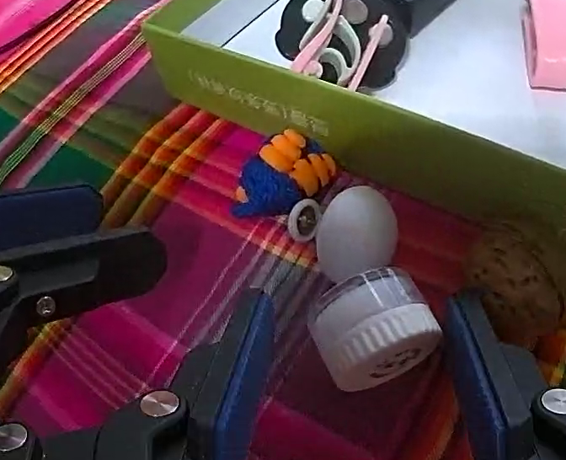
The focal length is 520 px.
Query: Estimate, in the real 3D scene, the distance from the point at (164, 151) to the point at (178, 459).
1) 186 mm 2) 58 mm 3) 85 mm 4) 126 mm
Result: 4)
Query: what is distance of the point at (349, 288) to the camera
1) 74 mm 2) 111 mm 3) 167 mm
Result: 2)
Query: Range to the point at (164, 151)?
1) 56 mm 2) 83 mm 3) 181 mm 4) 122 mm
Result: 3)
Query: What depth would a depth sensor at the camera report for the point at (178, 459)?
1) 658 mm 2) 76 mm 3) 156 mm 4) 321 mm
Result: 2)
Query: Guess how far the point at (430, 172) is from the lens.
1) 133 mm 2) 70 mm
Result: 1)
Query: The point at (514, 276) — depth?
1) 107 mm 2) 153 mm 3) 219 mm 4) 313 mm
Result: 1)
